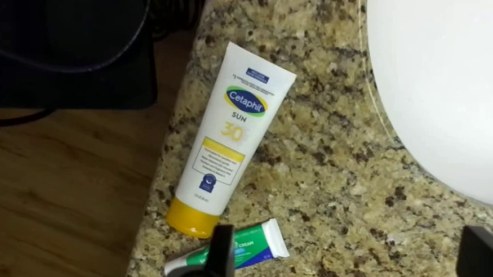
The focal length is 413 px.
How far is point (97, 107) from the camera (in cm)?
50.3
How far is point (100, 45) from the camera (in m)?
0.472
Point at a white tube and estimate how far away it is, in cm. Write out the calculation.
Location: (232, 132)
Endpoints: (176, 231), (263, 58)
Span in the image = √((263 − 176)² + (231 − 58)²) = 194 px
Real span ≈ 16.5 cm
Distance from the camera = focal length × real span / span in the image = 413 × 16.5 / 194 = 35.1 cm
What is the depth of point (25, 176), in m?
1.435
